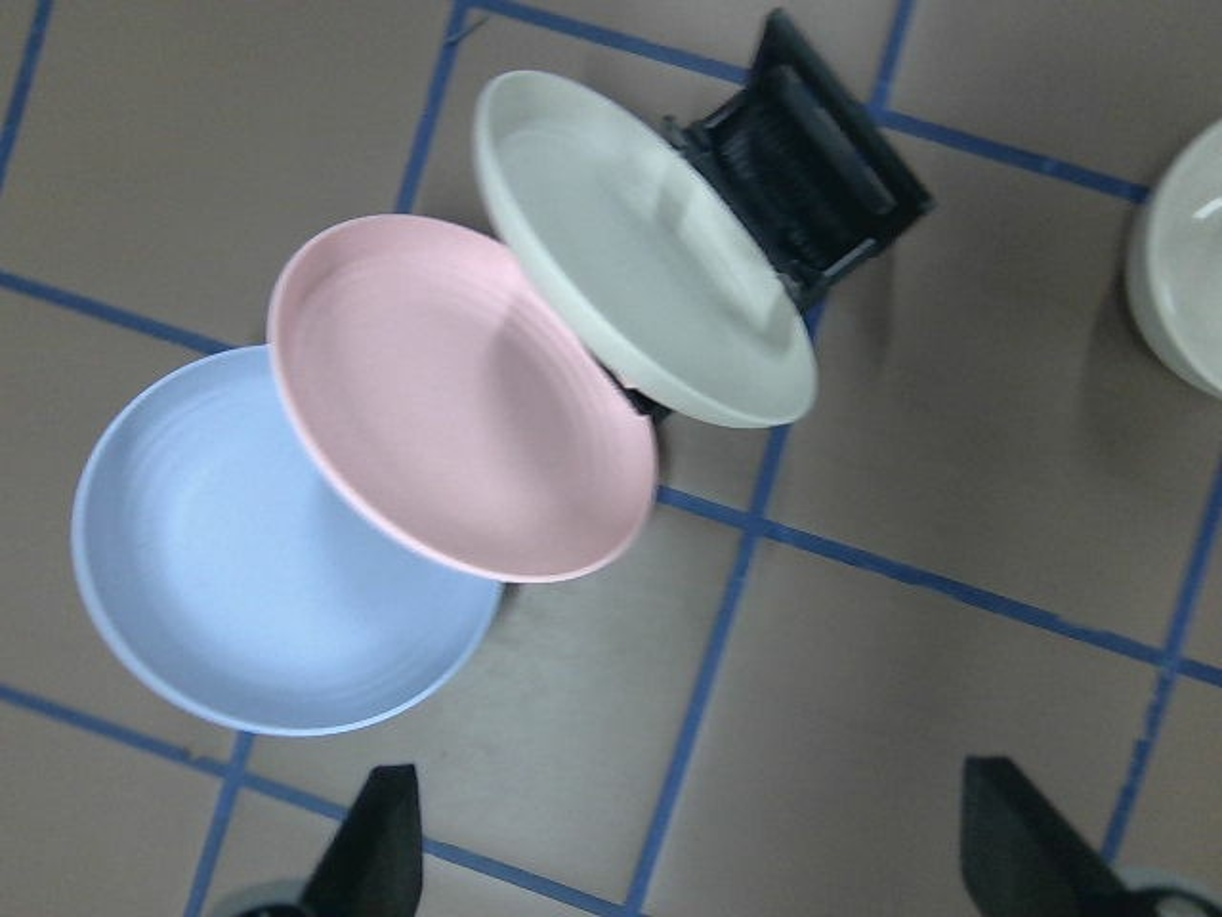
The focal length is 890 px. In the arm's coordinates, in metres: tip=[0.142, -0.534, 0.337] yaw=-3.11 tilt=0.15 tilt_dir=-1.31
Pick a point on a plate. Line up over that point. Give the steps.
Plate: pixel (249, 597)
Spot straight below the gripper: (665, 578)
Error right in the image ≈ -0.219 m
Error up in the image ≈ 0.001 m
Image right, in the arm's axes = (cos(yaw), sin(yaw)) = (cos(-3.11), sin(-3.11)) = (-1.000, -0.032)
Image up, in the arm's axes = (-sin(yaw), cos(yaw)) = (0.032, -1.000)
Move = error right · image right + error up · image up = -0.219 · (-1.000, -0.032) + 0.001 · (0.032, -1.000) = (0.219, 0.006) m
New position = tip + move = (0.142, -0.534) + (0.219, 0.006) = (0.361, -0.528) m
Distance to move = √(0.219² + 0.006²) = 0.219 m
Lined up to begin with (within 0.02 m)? 0.219 ≥ 0.02, so no
